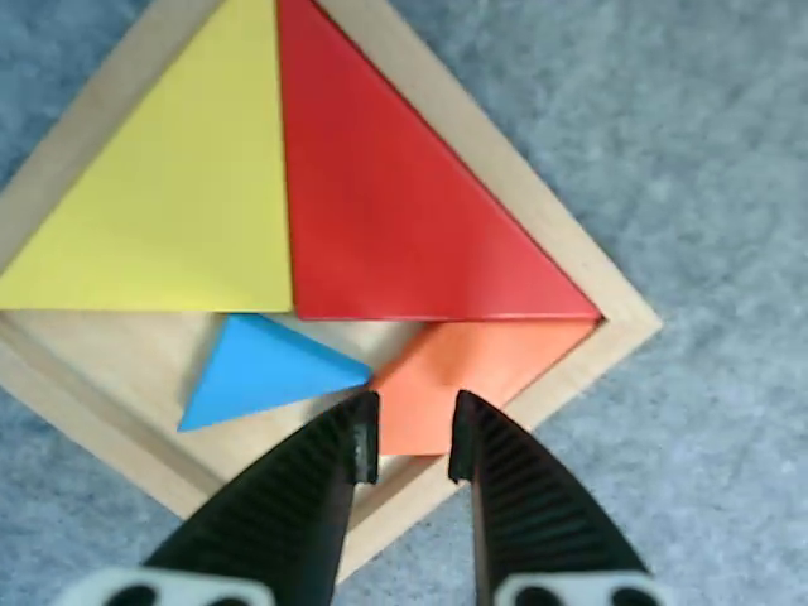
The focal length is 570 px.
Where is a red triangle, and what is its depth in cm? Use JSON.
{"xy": [392, 202], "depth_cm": 11.8}
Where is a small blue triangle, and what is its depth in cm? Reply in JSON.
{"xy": [259, 369], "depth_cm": 13.1}
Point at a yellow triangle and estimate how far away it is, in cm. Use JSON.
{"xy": [176, 202], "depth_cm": 11.9}
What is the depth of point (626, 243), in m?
0.132
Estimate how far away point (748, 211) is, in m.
0.131
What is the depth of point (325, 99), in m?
0.112
